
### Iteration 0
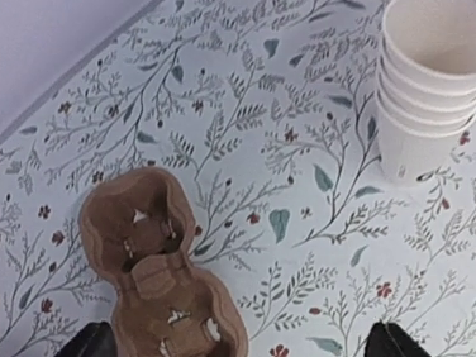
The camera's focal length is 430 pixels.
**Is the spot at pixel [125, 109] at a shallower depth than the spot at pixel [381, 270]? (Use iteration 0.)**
No.

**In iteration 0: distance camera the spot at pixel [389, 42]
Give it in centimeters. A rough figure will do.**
The z-distance from the camera to the spot at pixel [389, 42] is 25cm.


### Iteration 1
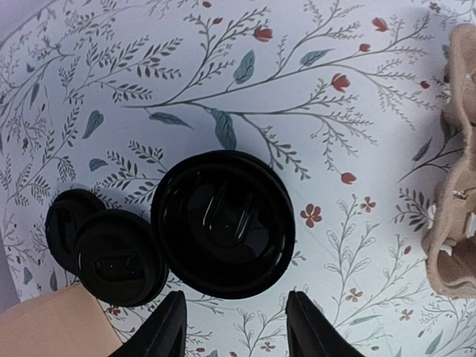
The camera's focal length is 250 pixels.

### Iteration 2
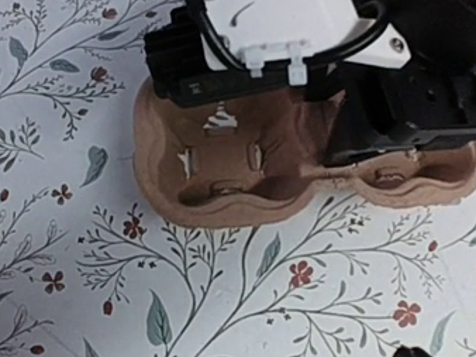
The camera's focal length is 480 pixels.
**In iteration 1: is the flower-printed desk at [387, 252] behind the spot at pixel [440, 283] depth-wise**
Yes.

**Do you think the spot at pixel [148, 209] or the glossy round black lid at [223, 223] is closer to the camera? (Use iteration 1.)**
Looking at the spot at pixel [148, 209] and the glossy round black lid at [223, 223], what sits nearer the lens is the glossy round black lid at [223, 223].


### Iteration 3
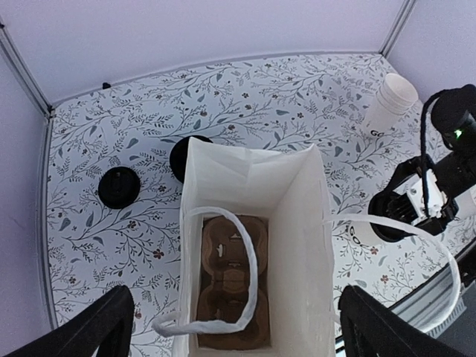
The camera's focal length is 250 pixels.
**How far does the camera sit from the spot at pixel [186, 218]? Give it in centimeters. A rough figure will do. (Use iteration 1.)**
The estimated depth of the spot at pixel [186, 218] from the camera is 16cm.

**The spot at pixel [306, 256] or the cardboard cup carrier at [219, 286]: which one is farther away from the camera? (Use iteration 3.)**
Of the pair the spot at pixel [306, 256] and the cardboard cup carrier at [219, 286], the one farther out is the cardboard cup carrier at [219, 286].

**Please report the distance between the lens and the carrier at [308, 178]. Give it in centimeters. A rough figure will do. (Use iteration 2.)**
The distance between the lens and the carrier at [308, 178] is 26cm.

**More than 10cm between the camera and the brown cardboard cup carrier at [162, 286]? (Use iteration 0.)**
Yes.

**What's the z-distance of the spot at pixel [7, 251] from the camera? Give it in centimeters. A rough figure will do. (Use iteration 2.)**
The camera's distance to the spot at pixel [7, 251] comes out to 27cm.

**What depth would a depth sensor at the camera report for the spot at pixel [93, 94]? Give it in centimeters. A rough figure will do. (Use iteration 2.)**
Looking through the camera, the spot at pixel [93, 94] is about 31cm away.

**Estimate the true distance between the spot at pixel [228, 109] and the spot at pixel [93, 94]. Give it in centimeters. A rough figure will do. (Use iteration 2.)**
Straight-line distance, the spot at pixel [228, 109] to the spot at pixel [93, 94]: 9cm.

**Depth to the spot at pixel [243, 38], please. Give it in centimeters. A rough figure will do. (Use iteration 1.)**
The spot at pixel [243, 38] lies at roughly 19cm from the camera.

